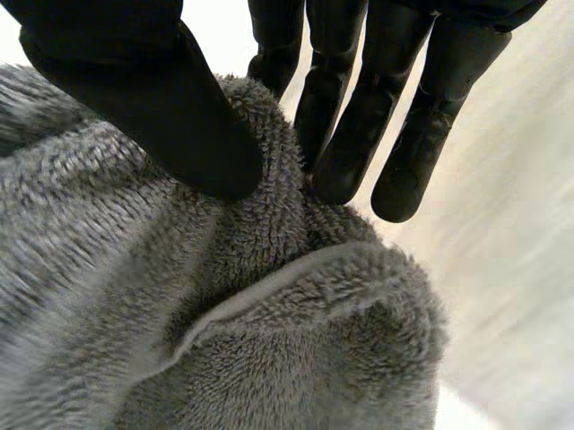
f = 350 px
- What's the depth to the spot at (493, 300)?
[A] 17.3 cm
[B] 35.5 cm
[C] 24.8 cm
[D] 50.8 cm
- [D] 50.8 cm
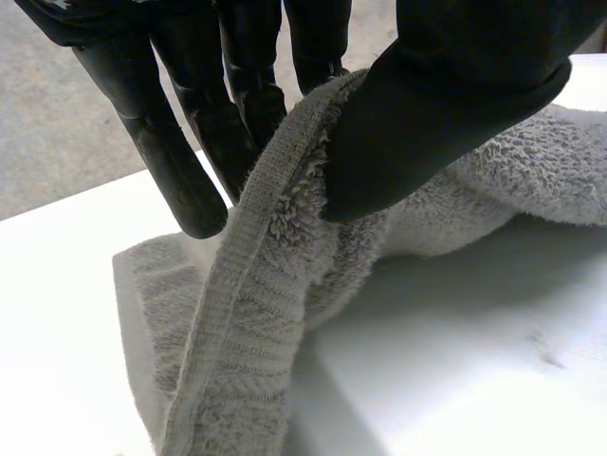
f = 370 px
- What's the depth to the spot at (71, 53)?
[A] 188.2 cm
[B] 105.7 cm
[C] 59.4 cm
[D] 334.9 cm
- [C] 59.4 cm
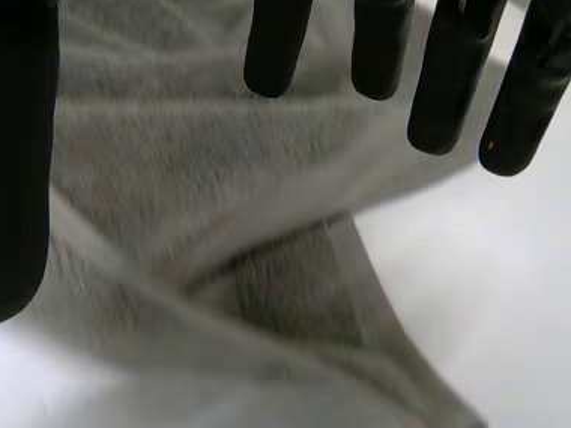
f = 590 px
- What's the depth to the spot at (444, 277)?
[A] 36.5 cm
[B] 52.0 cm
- [A] 36.5 cm
